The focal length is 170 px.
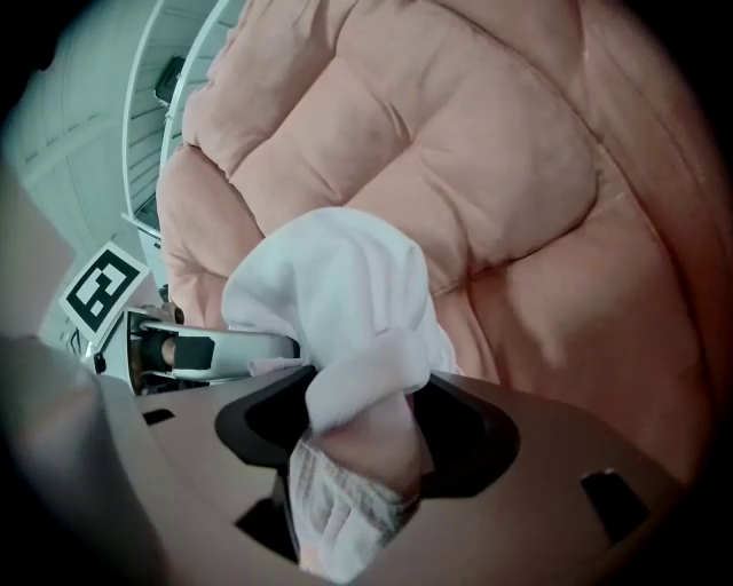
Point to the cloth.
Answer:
[343, 299]

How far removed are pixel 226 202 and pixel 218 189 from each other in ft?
0.090

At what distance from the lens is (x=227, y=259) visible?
21.1cm

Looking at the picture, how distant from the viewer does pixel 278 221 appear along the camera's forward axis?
19.8cm

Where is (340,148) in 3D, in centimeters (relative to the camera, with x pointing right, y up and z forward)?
(-2.3, 13.4, 13.7)

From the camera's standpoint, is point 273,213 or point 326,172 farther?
point 273,213

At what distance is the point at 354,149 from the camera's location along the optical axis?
0.136 m

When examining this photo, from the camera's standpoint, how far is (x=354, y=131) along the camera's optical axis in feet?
0.398

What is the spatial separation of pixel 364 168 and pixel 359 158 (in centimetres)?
1.2

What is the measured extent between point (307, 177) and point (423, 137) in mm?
122

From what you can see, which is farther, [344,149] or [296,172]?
[296,172]

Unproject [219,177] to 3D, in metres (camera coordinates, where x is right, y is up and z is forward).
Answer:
(-0.224, 0.170, 0.190)

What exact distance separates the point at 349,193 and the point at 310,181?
45 mm

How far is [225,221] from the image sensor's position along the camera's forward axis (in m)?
0.199

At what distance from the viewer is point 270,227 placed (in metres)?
0.205

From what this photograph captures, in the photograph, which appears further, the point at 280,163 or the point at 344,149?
the point at 280,163

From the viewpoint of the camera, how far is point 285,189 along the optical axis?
0.176 meters

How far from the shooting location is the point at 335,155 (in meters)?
0.144
